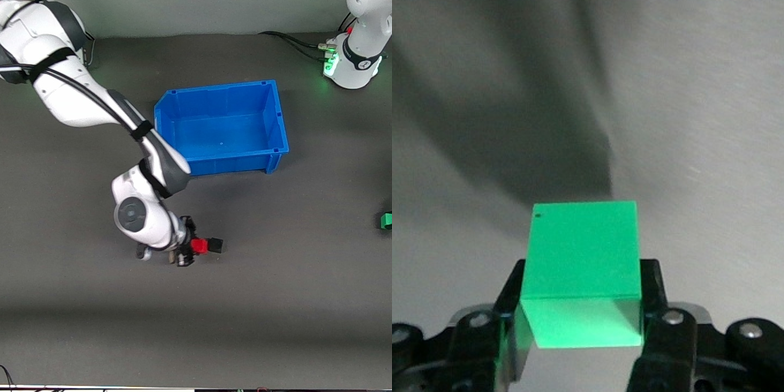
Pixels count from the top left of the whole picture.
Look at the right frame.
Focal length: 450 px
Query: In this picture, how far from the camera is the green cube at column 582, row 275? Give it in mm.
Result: Approximately 128mm.
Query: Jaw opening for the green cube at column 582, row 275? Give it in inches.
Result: That'd be about 1.3in.
